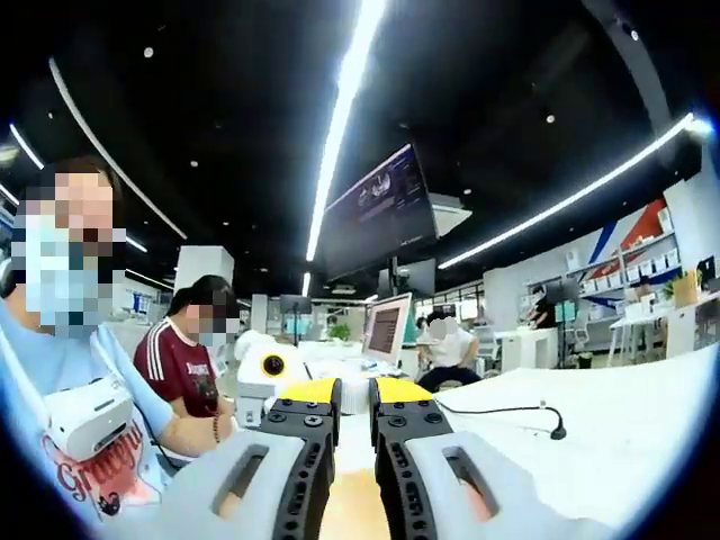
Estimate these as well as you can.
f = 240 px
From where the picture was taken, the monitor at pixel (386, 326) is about 32 in away.
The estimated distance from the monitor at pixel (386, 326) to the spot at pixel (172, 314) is 31 in.
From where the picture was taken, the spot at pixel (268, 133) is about 80 in away.
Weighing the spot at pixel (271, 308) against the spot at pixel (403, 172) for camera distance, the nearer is the spot at pixel (403, 172).
